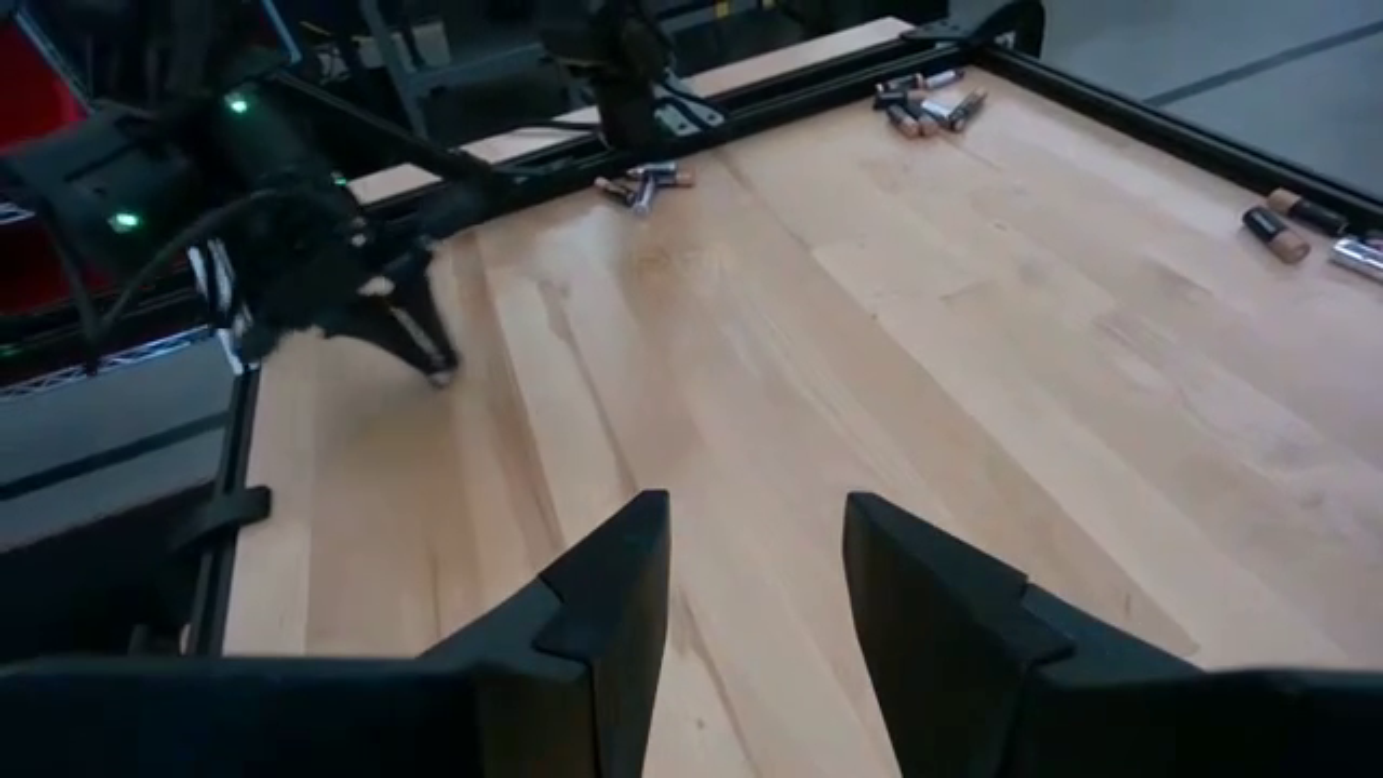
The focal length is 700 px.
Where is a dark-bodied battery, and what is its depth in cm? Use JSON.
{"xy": [1288, 247], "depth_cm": 43.9}
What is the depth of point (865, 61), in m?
0.739
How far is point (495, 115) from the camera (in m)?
2.737
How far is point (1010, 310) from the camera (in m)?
0.453
